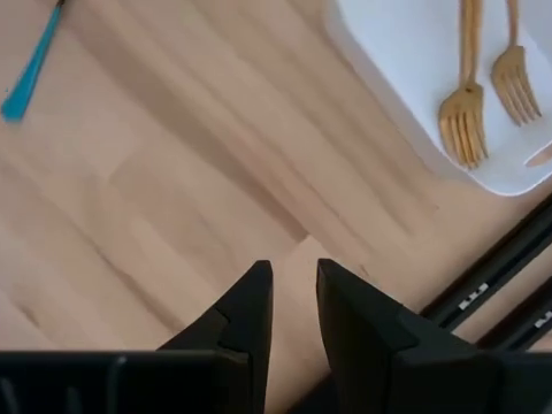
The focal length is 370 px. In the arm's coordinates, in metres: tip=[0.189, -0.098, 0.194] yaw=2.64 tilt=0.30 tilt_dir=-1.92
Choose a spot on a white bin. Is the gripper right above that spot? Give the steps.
White bin: at (395, 36)
Spot straight below the gripper: (287, 214)
Offset right in the picture: about 0.084 m
Offset up in the picture: about 0.143 m
Picture right, in the arm's axes = (cos(yaw), sin(yaw)) = (cos(2.64), sin(2.64)) = (-0.877, 0.481)
Picture up, in the arm's axes = (-sin(yaw), cos(yaw)) = (-0.481, -0.877)
Move = offset right * picture right + offset up * picture up = 0.084 * (-0.877, 0.481) + 0.143 * (-0.481, -0.877) = (-0.142, -0.085) m
New position = tip + move = (0.189, -0.098) + (-0.142, -0.085) = (0.047, -0.183) m
Length of the move = sqrt((-0.142)^2 + (-0.085)^2) = 0.165 m
Lined up (within 0.02 m)? 0.165 >= 0.02, so no
